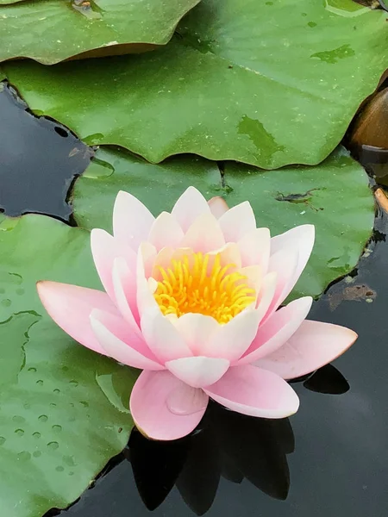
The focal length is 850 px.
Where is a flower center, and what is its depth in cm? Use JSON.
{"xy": [203, 288], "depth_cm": 32.6}
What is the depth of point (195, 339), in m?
0.302
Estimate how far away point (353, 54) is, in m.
0.452
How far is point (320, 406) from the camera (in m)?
0.342
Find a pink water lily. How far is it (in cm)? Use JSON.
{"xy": [198, 311], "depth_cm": 32.3}
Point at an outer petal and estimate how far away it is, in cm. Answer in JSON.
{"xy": [309, 349], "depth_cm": 32.9}
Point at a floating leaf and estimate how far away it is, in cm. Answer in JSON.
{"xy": [259, 189], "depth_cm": 40.7}
